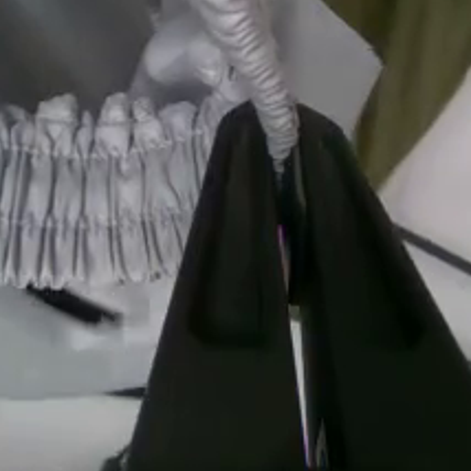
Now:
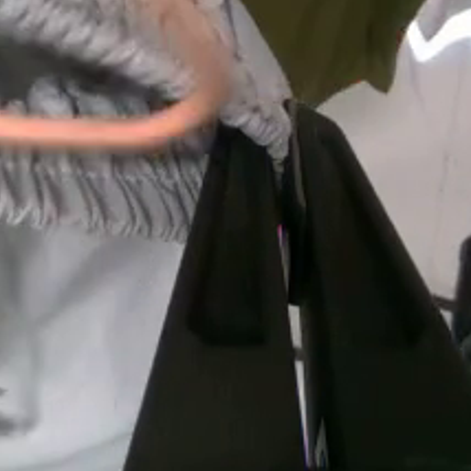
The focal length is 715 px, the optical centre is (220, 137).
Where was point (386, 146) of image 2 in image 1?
out of view
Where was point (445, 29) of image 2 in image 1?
out of view
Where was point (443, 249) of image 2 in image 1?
out of view
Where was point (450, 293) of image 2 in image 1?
out of view
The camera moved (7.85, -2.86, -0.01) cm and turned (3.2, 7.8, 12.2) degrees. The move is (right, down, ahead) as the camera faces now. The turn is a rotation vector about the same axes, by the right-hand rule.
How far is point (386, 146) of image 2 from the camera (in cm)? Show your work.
In image 1: out of view, so can't triangulate
Depth ~ 131.2 cm
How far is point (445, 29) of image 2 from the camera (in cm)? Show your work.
In image 1: out of view, so can't triangulate
Depth ~ 143.9 cm
